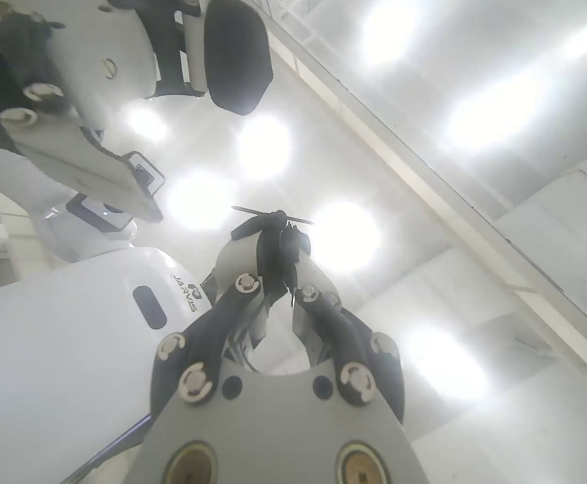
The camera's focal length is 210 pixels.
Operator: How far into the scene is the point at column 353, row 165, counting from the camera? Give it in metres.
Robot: ~2.79 m
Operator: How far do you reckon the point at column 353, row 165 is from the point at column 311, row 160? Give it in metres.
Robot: ~0.56 m
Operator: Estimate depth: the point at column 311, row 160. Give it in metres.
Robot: ~2.85 m
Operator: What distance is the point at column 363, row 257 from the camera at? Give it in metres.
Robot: ~2.65 m
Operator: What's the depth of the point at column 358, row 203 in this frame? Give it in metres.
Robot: ~2.74 m
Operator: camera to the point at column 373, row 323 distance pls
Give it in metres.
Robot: ~2.43 m
